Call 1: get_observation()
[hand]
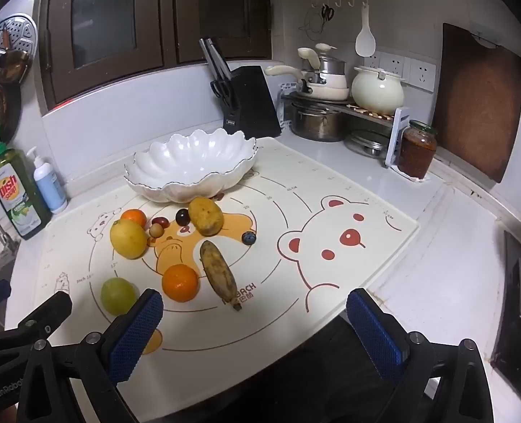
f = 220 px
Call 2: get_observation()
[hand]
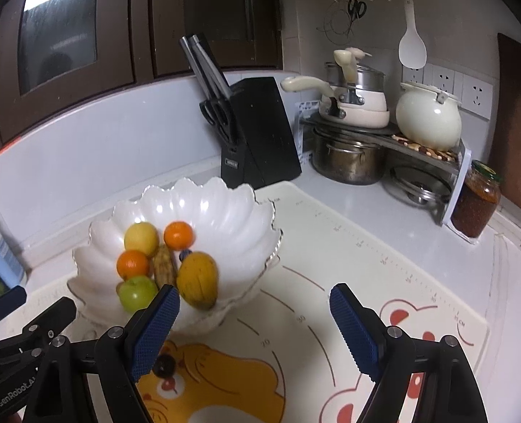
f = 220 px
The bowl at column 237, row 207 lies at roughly 34.0 centimetres from the camera.
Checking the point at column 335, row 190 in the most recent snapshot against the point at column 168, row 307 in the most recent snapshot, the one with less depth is the point at column 168, row 307 in the most recent snapshot.
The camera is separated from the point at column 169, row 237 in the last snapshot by 29.6 centimetres.
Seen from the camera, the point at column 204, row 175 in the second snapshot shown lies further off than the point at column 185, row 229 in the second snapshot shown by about 17.1 centimetres.
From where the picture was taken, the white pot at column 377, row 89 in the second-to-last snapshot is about 46.9 centimetres away.
